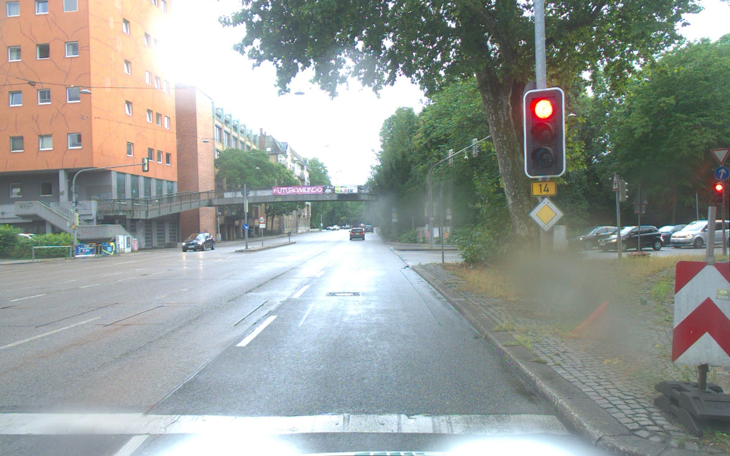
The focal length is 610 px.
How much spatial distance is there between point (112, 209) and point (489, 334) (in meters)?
56.1

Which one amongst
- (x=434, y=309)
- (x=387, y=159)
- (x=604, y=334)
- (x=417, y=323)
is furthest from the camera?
(x=387, y=159)

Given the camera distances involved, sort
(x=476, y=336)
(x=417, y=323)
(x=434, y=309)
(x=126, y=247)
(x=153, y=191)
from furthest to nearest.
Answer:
(x=153, y=191) → (x=126, y=247) → (x=434, y=309) → (x=417, y=323) → (x=476, y=336)

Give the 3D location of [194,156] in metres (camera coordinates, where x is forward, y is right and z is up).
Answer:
(77.59, -22.34, 8.14)

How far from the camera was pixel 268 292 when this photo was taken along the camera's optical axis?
50.1 ft

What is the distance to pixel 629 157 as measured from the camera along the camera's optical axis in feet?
201

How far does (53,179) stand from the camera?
193ft

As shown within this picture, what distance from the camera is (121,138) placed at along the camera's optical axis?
197 ft

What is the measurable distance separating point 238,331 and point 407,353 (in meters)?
2.93

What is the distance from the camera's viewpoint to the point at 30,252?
143 ft

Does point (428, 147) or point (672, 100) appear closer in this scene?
point (672, 100)

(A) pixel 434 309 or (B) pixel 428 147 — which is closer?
(A) pixel 434 309

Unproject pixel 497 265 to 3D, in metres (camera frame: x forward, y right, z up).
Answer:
(21.27, 4.37, -1.35)

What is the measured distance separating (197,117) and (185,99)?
260 centimetres

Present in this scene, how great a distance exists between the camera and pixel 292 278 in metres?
19.5

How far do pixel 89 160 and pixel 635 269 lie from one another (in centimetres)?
4981

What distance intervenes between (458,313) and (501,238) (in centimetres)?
1228

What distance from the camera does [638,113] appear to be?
60.9 m

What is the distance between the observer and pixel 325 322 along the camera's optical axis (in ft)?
32.9

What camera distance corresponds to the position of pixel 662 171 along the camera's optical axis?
5558 cm

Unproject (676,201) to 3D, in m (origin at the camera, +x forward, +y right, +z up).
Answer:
(56.68, 28.18, 2.00)

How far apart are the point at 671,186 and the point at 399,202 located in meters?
25.6
